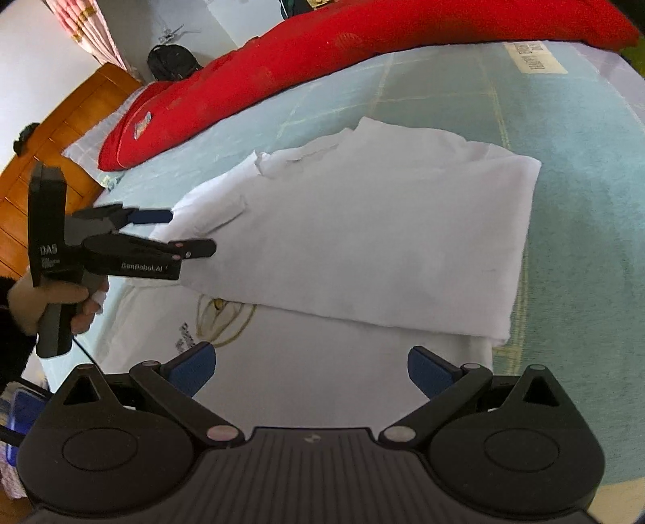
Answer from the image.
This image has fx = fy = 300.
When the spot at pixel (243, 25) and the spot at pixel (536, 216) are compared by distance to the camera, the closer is the spot at pixel (536, 216).
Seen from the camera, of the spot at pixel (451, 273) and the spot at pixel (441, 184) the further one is the spot at pixel (441, 184).
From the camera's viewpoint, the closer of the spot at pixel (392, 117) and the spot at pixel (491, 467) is the spot at pixel (491, 467).
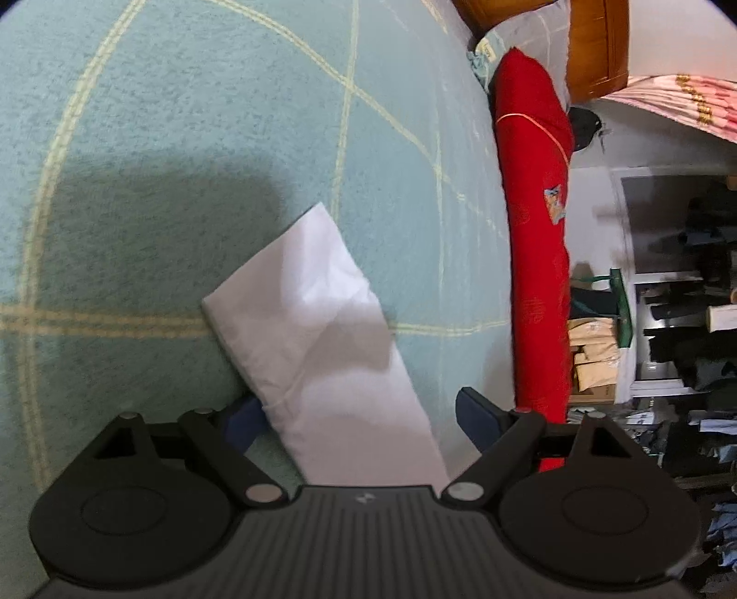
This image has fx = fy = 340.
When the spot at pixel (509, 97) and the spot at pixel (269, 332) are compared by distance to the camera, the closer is the spot at pixel (269, 332).
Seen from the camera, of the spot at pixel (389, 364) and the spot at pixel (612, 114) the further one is the spot at pixel (612, 114).
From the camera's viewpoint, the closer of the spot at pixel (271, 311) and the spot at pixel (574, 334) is the spot at pixel (271, 311).
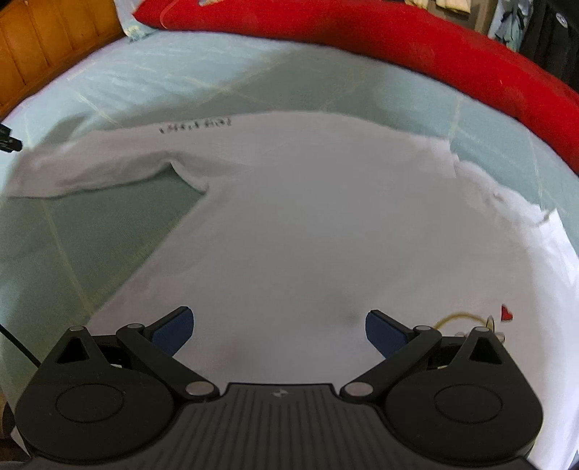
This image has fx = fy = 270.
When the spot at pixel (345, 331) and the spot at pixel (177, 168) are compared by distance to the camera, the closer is the spot at pixel (345, 331).
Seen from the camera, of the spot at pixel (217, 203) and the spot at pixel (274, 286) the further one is the spot at pixel (217, 203).
